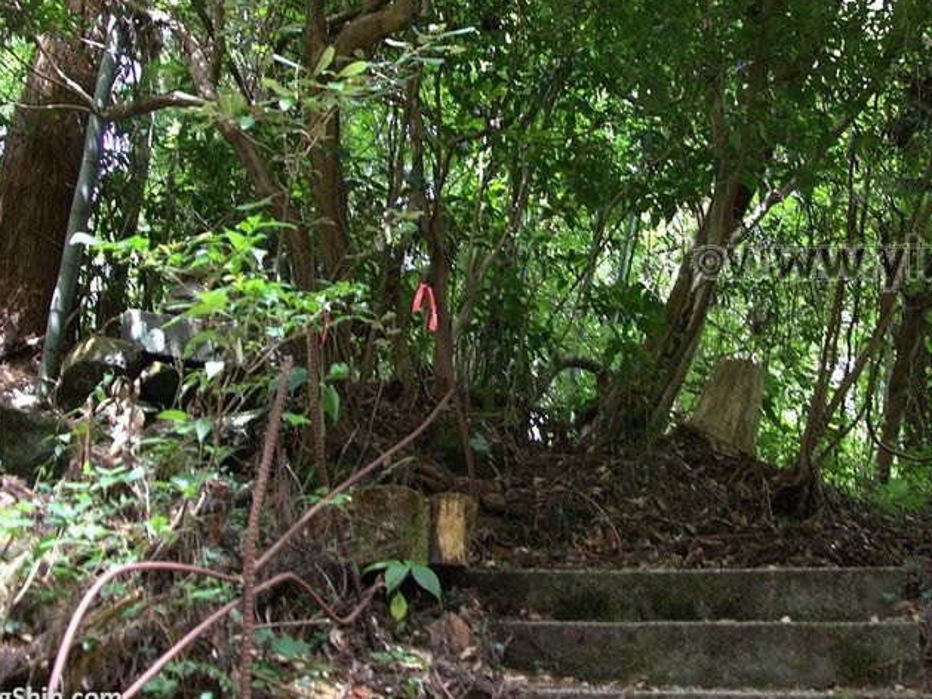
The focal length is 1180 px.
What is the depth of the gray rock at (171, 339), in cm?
385.0
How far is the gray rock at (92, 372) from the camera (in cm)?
387.1
